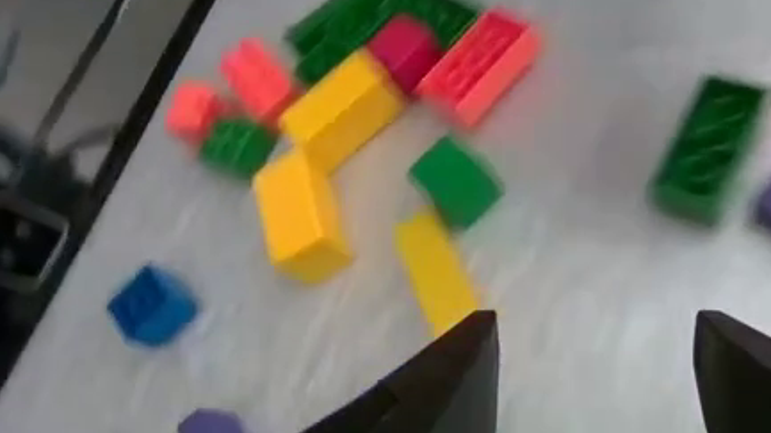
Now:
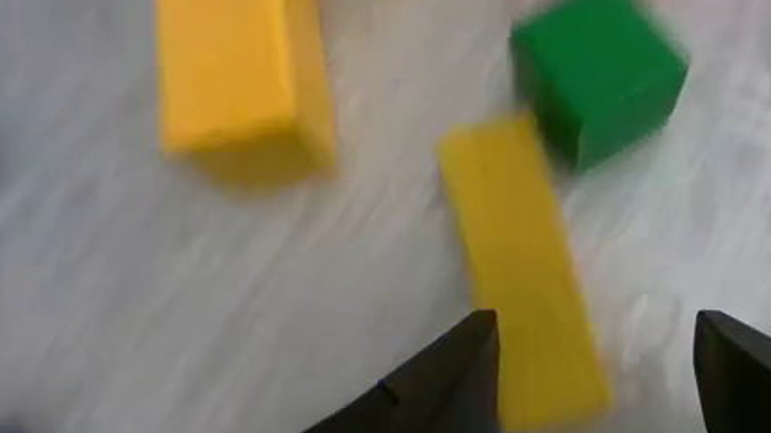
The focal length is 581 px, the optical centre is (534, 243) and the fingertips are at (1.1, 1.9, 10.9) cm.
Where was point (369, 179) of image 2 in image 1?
[366, 262]
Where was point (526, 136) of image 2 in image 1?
[431, 222]
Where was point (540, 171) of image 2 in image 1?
[440, 237]
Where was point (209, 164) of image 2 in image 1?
[295, 272]
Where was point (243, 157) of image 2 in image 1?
[307, 263]
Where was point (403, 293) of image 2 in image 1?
[391, 316]
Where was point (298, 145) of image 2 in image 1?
[330, 252]
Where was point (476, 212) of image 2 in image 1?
[415, 267]
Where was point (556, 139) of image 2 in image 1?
[444, 220]
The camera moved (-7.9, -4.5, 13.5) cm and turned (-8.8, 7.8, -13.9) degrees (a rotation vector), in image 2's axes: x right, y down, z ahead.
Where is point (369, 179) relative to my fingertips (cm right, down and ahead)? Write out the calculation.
In image 1: (366, 262)
Lens distortion: small
With the camera's turn undone = (366, 262) rotated by (8.8, -7.8, 13.9) degrees = (286, 118)
Parallax in x = 286 - 369 = -83 px
Pixels from centre = 286 - 534 = -248 px
Depth = (focal length × move right - pixels from centre × move ahead) / parallax = (581 × (-7.9) - (-248) × 13.5) / (-83) = (-4589.9 - (-3348)) / (-83) = -1241.9 / (-83) = 15.0 cm
Right of the camera = (x - centre x) × depth / focal length = (369 - 534) × 15.0 / 581 = -4.3 cm
Down from the camera = (y - centre y) × depth / focal length = (179 - 243) × 15.0 / 581 = -1.7 cm
Offset = (right, down, depth) - fingertips = (-4.3, -1.7, 15.0) - (1.1, 1.9, 10.9) = (-5.4, -3.6, 4.1) cm
Between the fingers? no
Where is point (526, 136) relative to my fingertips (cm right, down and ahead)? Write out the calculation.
In image 1: (431, 222)
Lens distortion: small
With the camera's turn undone = (431, 222) rotated by (8.8, -7.8, 13.9) degrees = (364, 94)
Parallax in x = 364 - 526 = -162 px
Pixels from centre = 364 - 534 = -170 px
Depth = (focal length × move right - pixels from centre × move ahead) / parallax = (581 × (-7.9) - (-170) × 13.5) / (-162) = (-4589.9 - (-2295)) / (-162) = -2294.9 / (-162) = 14.2 cm
Right of the camera = (x - centre x) × depth / focal length = (526 - 534) × 14.2 / 581 = -0.2 cm
Down from the camera = (y - centre y) × depth / focal length = (136 - 243) × 14.2 / 581 = -2.6 cm
Offset = (right, down, depth) - fingertips = (-0.2, -2.6, 14.2) - (1.1, 1.9, 10.9) = (-1.3, -4.5, 3.3) cm
Between the fingers? no
